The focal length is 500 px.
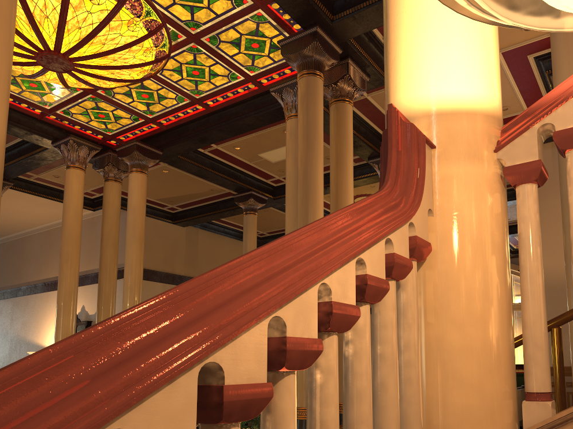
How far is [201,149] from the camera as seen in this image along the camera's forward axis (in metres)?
11.6

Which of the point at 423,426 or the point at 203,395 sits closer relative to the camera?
the point at 203,395

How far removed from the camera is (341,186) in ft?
24.5

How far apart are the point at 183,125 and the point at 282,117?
214cm

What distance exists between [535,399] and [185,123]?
9.83 meters

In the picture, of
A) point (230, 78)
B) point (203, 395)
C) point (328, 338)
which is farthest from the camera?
point (230, 78)

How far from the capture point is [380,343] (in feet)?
3.51

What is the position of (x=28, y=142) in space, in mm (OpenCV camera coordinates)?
(-5326, -1423, 11297)

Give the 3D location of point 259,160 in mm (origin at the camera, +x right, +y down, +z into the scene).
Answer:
(-619, -1224, 12103)

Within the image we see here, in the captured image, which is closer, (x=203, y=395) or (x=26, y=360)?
(x=26, y=360)

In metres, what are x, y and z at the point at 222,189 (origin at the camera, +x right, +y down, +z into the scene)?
(-1.72, -0.63, 14.01)

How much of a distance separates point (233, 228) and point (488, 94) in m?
16.3

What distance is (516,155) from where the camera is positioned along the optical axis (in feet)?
4.47

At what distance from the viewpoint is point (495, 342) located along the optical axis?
1226 mm

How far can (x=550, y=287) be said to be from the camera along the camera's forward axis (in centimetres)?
989

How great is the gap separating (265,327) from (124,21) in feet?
23.9

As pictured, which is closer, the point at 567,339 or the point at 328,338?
the point at 328,338

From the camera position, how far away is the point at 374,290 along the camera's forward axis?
0.99 meters

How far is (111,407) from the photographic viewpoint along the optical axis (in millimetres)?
485

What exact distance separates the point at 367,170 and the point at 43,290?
11.5m

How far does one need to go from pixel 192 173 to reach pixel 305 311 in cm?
1162

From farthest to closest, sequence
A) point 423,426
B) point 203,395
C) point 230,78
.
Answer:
point 230,78 > point 423,426 > point 203,395

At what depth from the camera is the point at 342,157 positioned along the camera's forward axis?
758cm
